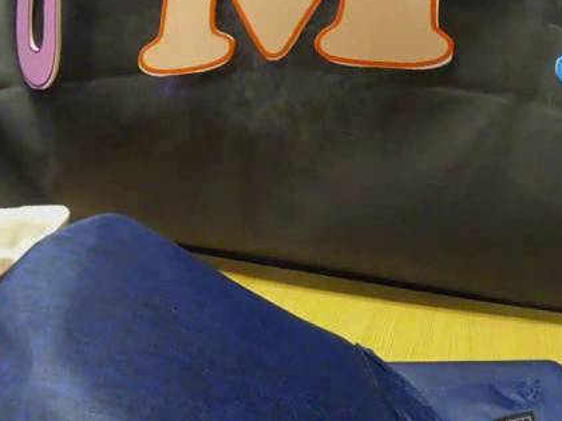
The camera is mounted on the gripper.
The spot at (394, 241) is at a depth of 52.2 centimeters.
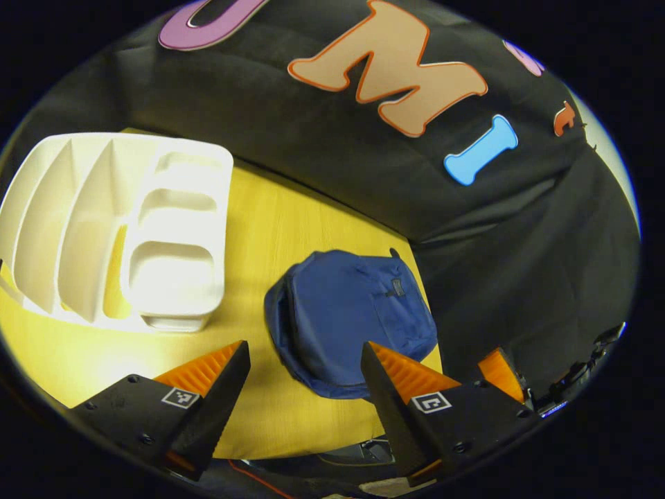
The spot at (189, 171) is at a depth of 22.8 centimeters.
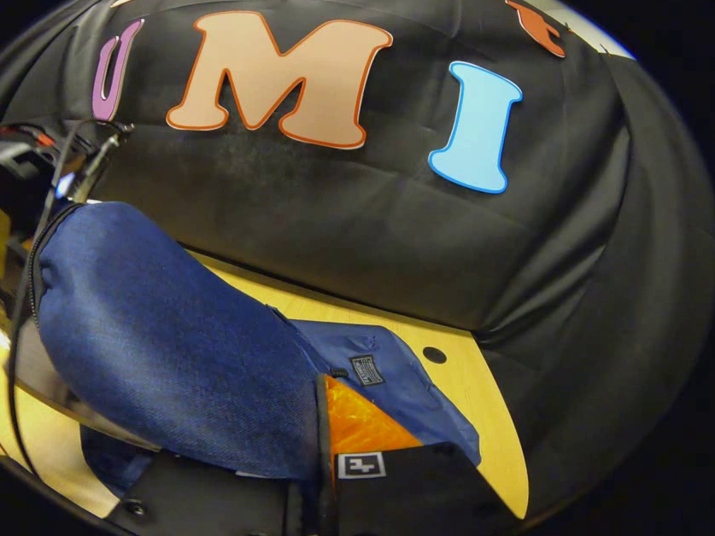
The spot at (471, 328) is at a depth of 61.8 centimeters.
